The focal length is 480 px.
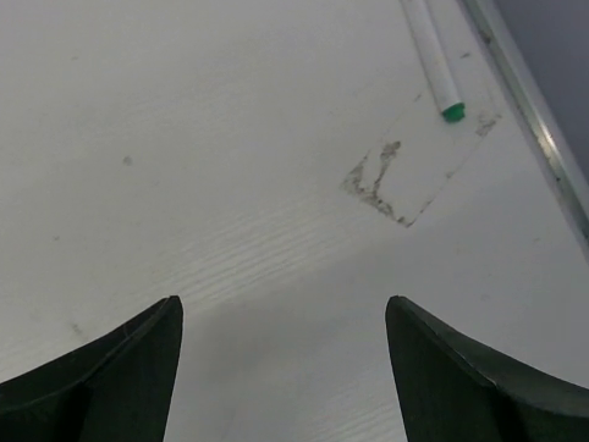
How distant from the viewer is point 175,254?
0.829 feet

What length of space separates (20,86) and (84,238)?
0.308 feet

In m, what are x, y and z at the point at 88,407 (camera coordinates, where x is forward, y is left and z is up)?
(0.078, 0.034, -0.031)

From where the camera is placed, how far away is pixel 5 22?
0.877 ft

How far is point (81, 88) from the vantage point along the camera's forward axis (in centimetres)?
26.4

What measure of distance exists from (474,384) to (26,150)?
256mm

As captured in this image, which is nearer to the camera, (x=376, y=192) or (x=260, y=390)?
(x=260, y=390)

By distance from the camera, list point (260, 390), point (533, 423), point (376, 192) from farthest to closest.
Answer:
point (376, 192) → point (260, 390) → point (533, 423)

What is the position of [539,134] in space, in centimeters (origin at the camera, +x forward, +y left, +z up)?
(28.3, -14.3, 5.0)

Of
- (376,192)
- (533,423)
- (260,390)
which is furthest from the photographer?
(376,192)

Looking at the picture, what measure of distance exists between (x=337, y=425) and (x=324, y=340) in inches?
1.73

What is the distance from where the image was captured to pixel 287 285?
0.254m

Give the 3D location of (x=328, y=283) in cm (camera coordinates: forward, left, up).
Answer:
(25.6, -1.8, -3.4)

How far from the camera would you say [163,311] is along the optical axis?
5.04 inches

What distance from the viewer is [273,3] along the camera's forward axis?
28.0 centimetres

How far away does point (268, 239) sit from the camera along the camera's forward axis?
0.258 metres

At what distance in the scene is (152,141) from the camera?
262mm

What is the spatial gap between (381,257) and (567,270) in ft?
0.347

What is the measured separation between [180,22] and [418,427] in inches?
9.75

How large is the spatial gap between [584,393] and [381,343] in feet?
0.578

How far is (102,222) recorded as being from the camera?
25.3 centimetres

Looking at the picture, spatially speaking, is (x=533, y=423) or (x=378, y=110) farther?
(x=378, y=110)

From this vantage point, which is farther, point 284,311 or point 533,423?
point 284,311
